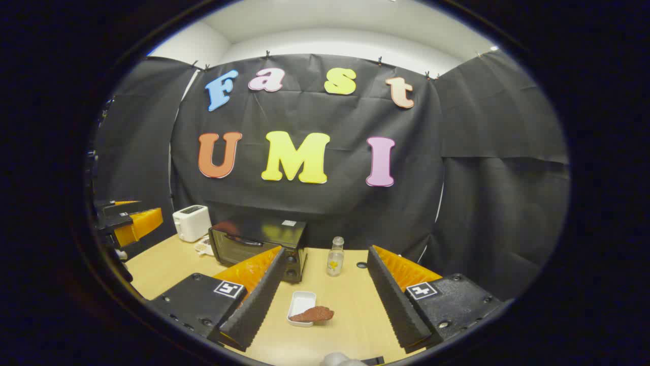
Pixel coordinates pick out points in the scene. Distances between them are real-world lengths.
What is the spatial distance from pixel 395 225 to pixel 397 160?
417 millimetres

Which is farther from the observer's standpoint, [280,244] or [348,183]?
[348,183]

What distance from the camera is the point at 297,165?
0.840m

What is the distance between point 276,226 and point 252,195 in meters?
0.348

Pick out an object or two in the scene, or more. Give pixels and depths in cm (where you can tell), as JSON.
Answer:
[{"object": "small white dish", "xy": [299, 305], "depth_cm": 34.9}, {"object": "small glass bottle", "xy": [334, 256]}, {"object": "small plate", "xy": [204, 246], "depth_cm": 55.8}]

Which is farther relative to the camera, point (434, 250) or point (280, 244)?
point (434, 250)

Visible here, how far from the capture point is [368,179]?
830 mm

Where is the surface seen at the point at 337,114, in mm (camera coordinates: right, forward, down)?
(74, 815, -465)

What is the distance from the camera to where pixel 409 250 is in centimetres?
84.9

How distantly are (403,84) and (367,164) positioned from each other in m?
0.716

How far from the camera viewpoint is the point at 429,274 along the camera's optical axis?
0.079 m

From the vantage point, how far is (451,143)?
2.295 feet

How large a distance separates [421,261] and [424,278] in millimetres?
1073

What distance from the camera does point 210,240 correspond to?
0.465 metres

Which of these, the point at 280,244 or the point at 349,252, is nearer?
the point at 280,244

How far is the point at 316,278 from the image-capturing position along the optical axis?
0.514 metres

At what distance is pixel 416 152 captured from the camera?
31.66 inches

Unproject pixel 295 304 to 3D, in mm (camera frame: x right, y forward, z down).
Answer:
(-85, 353, 390)
